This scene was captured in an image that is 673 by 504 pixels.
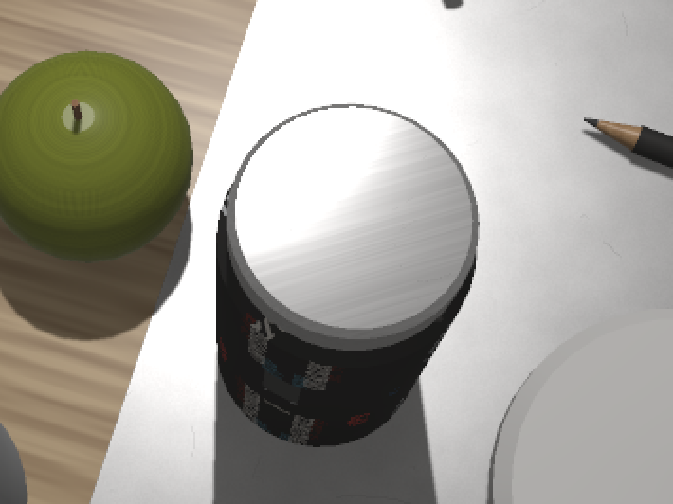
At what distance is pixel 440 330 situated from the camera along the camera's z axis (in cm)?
34.6

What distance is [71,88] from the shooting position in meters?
0.414

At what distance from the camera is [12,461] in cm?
41.0

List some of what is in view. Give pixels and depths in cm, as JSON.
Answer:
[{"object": "jar", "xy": [340, 270], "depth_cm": 32.8}]

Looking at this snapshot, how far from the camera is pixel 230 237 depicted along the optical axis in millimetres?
330

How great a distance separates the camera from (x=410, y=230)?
1.092ft
